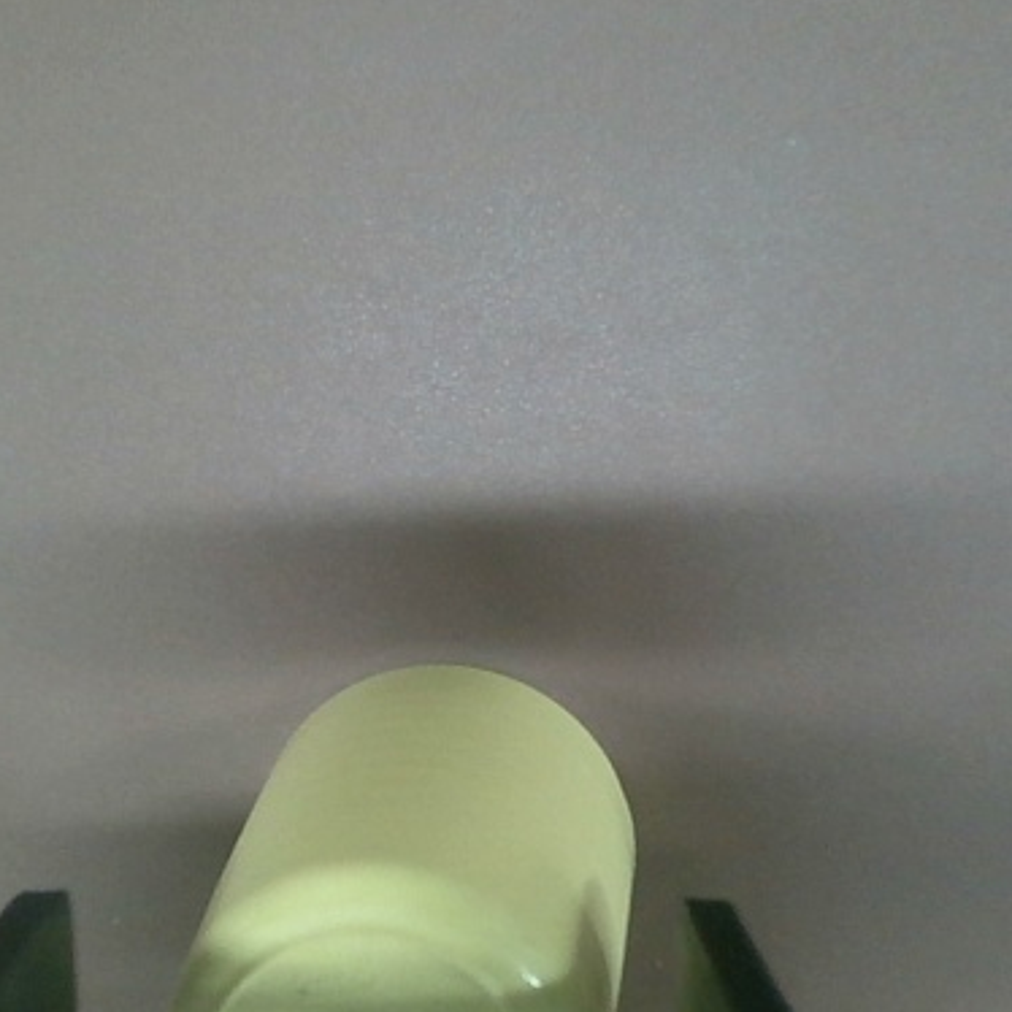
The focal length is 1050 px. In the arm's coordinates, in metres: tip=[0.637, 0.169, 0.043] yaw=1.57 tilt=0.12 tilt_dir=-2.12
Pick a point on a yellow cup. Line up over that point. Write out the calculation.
Yellow cup: at (407, 945)
Where the gripper would land: (387, 926)
Error right in the picture ≈ 0.009 m
Error up in the picture ≈ 0.014 m
Picture right, in the arm's axes = (cos(yaw), sin(yaw)) = (cos(1.57), sin(1.57)) = (0.001, 1.000)
Picture up, in the arm's axes = (-sin(yaw), cos(yaw)) = (-1.000, 0.001)
Move = error right × picture right + error up × picture up = 0.009 × (0.001, 1.000) + 0.014 × (-1.000, 0.001) = (-0.014, 0.009) m
Target = tip + move = (0.637, 0.169) + (-0.014, 0.009) = (0.623, 0.178) m
Distance to move = √((-0.014)² + 0.009²) = 0.017 m
Lined up to begin with (within 0.02 m)? 0.017 < 0.02, so yes
